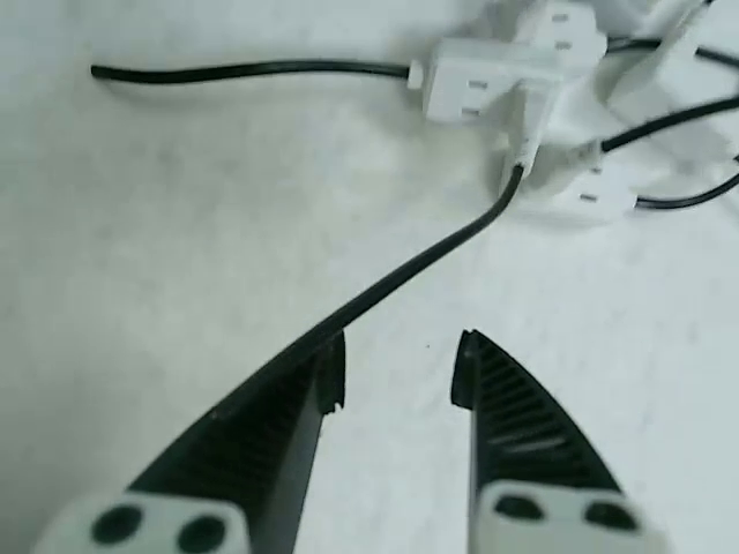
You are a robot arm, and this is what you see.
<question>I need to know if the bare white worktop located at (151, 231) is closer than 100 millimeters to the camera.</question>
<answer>nope</answer>
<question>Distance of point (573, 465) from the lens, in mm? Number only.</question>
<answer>86</answer>
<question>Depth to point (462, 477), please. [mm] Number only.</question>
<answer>226</answer>
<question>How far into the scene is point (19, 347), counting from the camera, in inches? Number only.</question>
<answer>8.1</answer>
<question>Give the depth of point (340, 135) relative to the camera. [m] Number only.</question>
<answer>0.221</answer>
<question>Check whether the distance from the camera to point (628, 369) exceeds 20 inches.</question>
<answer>nope</answer>
